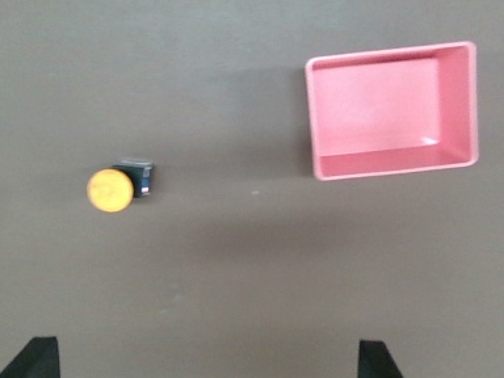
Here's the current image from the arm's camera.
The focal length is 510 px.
Input: how much left or right till im lined up with the pink bin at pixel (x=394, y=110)
Report lengths in inches. Reply in plain English.
Output: Roughly 6.4 in right.
Input: if the hand moves 6 in straight ahead, does it still fall short of the pink bin
Write 1 for yes and 0 for no.
Output: 1
Input: So is the yellow button left of the fingers, or right of them? Reply in plain English.
Output: Left, judging by the image.
Input: Robot, how far up or down in your own frame do you need to shift to line up with the yellow button, in inches? Reply in plain English.
Output: Offset is 0.5 in up.
